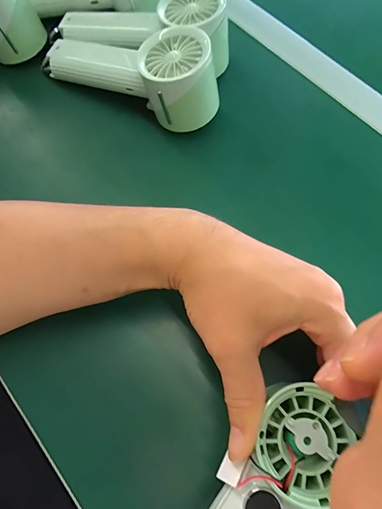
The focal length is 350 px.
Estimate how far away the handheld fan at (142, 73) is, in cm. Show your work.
Opposite edges: (42, 69), (212, 50)
Real size ≈ 16.4 cm
Size in the image = √((212 - 42)² + (69 - 50)²) = 171 px
Distance from the camera = focal length × real size / size in the image = 350 × 16.4 / 171 = 33.6 cm
